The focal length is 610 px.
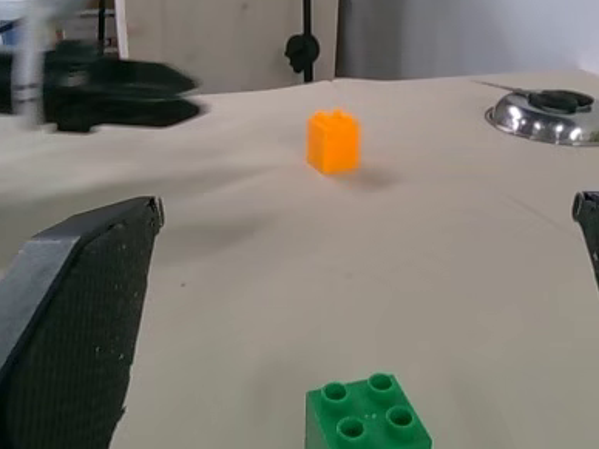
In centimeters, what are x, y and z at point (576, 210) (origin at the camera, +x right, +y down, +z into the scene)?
(4.9, -0.2, 10.5)

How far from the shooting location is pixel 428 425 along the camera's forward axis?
0.25 m

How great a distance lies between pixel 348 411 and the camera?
0.21 m

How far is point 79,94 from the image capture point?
1.280 feet

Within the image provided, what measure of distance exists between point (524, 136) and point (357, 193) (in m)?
0.24

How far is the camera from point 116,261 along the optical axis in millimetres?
88

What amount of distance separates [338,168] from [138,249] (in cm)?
40.8

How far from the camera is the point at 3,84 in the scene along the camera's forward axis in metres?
0.40

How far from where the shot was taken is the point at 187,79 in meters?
0.41

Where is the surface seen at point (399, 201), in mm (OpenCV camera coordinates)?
(75, -18, 455)

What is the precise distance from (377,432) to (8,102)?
0.33 m

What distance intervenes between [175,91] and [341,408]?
0.873 ft

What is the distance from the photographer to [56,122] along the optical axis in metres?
0.40

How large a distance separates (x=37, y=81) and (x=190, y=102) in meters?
0.10

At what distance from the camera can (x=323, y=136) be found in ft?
1.59

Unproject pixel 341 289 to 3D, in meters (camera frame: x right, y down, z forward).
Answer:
(0.024, 0.036, 0.348)

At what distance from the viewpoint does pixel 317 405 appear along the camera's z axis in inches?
8.44
